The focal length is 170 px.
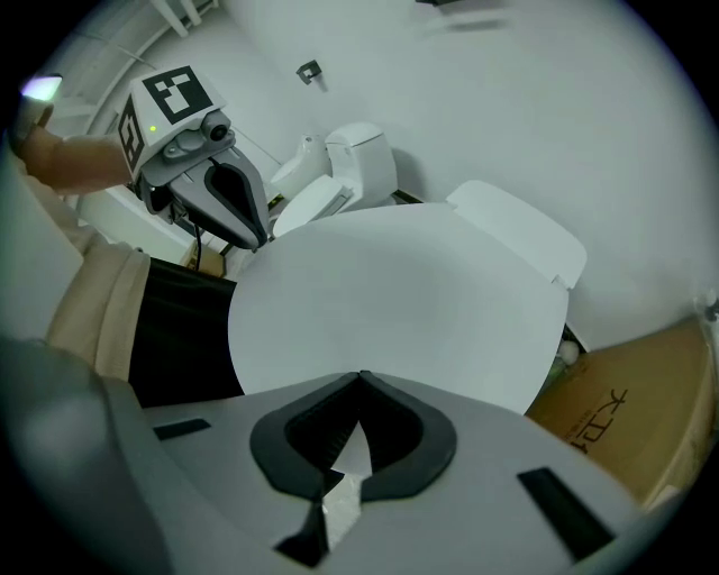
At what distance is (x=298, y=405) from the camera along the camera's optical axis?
63mm

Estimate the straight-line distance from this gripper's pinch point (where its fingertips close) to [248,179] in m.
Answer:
0.209

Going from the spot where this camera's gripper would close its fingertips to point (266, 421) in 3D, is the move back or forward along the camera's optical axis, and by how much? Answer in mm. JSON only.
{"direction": "back", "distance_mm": 57}

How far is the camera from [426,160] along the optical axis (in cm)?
67.9

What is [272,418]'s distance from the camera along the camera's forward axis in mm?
52

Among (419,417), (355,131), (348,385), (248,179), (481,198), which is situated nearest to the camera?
(419,417)

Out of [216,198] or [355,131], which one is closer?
[216,198]

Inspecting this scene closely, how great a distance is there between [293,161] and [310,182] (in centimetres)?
29.0

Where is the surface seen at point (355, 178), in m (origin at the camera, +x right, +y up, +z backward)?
(-0.030, 0.540, -0.730)

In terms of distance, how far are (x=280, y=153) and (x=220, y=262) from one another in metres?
1.668

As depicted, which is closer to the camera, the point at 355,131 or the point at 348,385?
the point at 348,385

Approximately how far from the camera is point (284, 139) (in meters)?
1.537

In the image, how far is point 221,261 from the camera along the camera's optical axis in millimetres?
2026

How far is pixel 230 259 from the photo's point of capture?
6.735 ft

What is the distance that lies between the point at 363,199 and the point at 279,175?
47.85 inches

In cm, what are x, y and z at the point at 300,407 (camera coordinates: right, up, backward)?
(-2.6, -5.0, -6.2)

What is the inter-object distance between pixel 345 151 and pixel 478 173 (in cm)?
57.7

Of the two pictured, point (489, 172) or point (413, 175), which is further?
point (413, 175)

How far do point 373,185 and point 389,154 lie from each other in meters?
0.164

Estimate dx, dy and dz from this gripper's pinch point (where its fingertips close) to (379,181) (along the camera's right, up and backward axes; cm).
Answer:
(9.0, 57.5, -62.5)

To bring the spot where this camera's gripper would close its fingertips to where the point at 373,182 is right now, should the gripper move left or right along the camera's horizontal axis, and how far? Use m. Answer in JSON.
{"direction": "right", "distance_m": 0.062}

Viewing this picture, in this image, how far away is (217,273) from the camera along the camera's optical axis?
5.861ft

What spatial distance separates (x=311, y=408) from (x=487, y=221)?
0.493 m

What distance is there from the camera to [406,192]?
1.075 metres

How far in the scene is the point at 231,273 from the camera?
1.865 meters

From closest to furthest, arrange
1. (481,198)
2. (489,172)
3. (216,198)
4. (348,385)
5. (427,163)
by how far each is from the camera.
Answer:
(348,385)
(216,198)
(481,198)
(489,172)
(427,163)

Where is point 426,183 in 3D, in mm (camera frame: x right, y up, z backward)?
(357, 592, -819)
